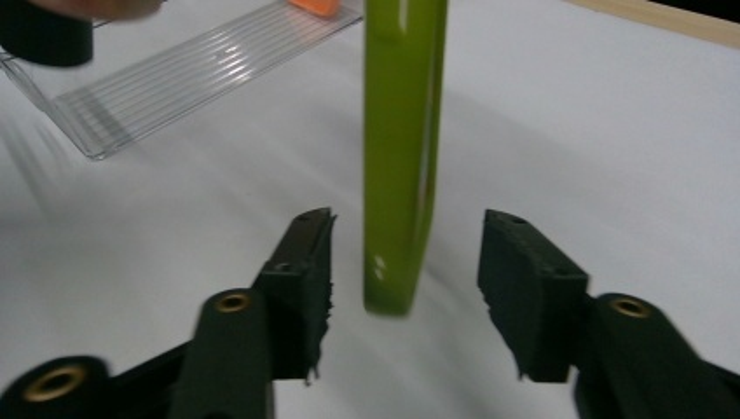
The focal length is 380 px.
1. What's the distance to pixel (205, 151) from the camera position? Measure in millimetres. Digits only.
248
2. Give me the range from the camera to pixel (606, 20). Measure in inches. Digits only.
12.3
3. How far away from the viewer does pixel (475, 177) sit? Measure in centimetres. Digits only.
21.7
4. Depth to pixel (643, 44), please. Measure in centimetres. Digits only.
28.8
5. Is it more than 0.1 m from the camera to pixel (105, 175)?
Yes.
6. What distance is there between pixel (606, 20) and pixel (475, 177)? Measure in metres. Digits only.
0.216
